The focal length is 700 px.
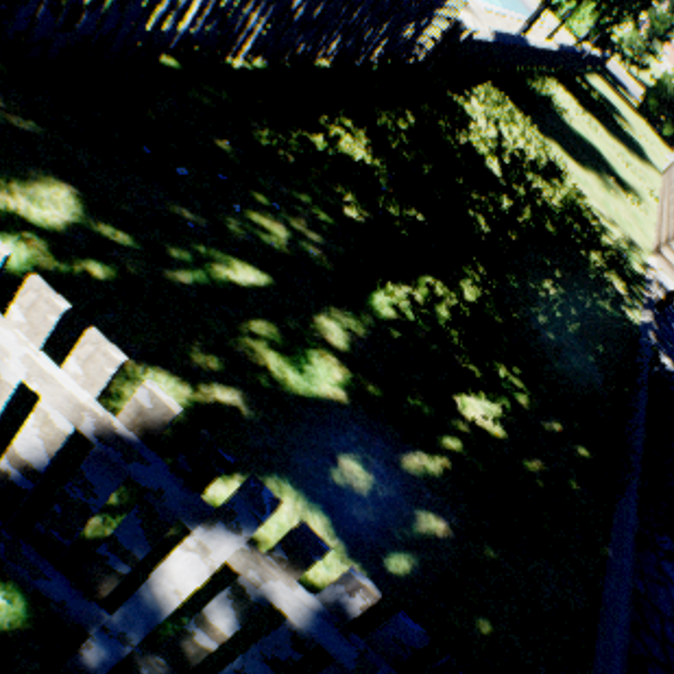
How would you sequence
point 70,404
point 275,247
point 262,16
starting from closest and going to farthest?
point 70,404
point 275,247
point 262,16

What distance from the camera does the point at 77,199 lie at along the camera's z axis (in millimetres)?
4848

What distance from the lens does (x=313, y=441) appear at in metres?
4.58

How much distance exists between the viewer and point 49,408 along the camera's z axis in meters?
2.54

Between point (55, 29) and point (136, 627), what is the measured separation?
4.34 metres

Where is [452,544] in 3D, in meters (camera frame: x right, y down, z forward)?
(0.81, 1.44, 4.68)

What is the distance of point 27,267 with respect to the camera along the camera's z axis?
423cm

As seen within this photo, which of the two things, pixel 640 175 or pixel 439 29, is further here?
pixel 640 175

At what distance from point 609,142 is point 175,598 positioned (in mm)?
23615

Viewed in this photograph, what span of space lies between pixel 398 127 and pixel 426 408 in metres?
5.10

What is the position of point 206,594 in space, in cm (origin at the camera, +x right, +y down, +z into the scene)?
(-59, 124, 344)

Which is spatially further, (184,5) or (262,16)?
(262,16)

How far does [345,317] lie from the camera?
5.79m

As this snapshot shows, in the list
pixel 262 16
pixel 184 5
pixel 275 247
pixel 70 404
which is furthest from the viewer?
pixel 262 16

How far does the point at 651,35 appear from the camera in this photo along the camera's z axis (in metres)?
53.3

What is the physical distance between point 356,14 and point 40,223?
5781mm

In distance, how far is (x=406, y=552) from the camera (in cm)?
437

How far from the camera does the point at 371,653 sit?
233cm

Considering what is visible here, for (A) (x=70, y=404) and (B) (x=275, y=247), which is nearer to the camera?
(A) (x=70, y=404)

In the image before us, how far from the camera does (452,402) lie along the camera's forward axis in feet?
19.0

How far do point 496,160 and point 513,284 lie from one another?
4.04 metres

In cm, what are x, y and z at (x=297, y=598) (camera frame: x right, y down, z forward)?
(-12, 88, 234)

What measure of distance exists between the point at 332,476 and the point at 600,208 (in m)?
12.7
